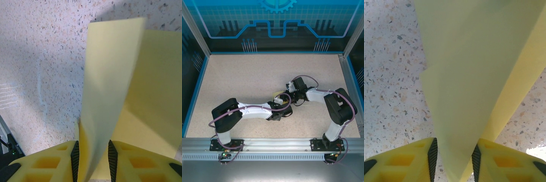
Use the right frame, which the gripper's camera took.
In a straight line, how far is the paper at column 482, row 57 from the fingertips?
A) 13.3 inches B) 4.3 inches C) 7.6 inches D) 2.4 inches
D
